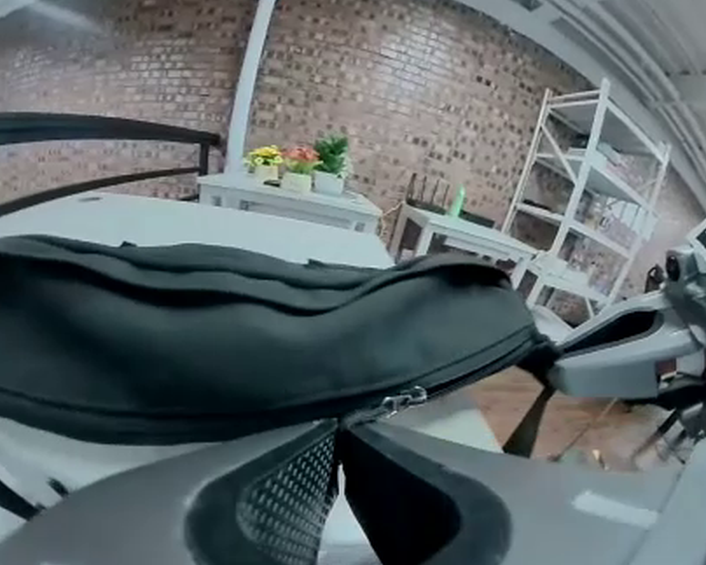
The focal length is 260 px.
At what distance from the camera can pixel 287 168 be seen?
102.2 centimetres

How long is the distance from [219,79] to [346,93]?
89.8 centimetres

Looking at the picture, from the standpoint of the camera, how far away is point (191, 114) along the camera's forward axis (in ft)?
5.011

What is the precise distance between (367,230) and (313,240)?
0.717 metres

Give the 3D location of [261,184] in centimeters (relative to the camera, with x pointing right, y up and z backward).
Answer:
(-41.2, 44.9, -111.9)

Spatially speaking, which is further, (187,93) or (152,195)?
(152,195)

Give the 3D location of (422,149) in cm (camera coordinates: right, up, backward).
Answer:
(50.4, 96.4, -178.5)

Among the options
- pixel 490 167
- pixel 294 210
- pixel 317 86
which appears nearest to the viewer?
pixel 294 210

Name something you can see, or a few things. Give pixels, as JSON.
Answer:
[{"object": "bag", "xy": [219, 322]}]

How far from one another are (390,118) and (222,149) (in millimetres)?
1208

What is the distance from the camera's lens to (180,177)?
1.709m

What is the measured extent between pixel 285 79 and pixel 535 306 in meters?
2.852

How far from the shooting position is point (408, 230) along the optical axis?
1.960 m

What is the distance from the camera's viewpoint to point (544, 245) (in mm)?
2150

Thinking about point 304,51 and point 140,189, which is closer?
point 304,51

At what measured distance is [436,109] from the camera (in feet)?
5.477

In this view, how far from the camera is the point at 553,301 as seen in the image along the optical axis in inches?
97.11

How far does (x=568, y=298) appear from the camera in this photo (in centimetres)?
245.9
